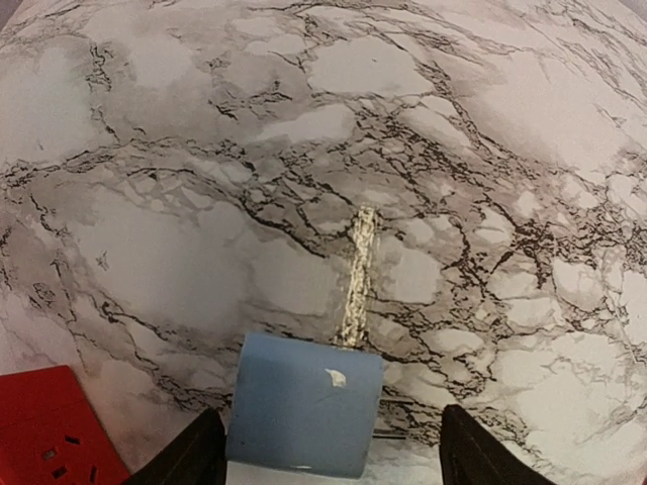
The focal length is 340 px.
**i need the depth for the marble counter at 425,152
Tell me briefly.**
About 138 mm.

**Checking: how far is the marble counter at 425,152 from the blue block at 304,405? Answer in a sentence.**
I get 110 mm.

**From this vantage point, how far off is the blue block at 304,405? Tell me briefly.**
88 mm, roughly.

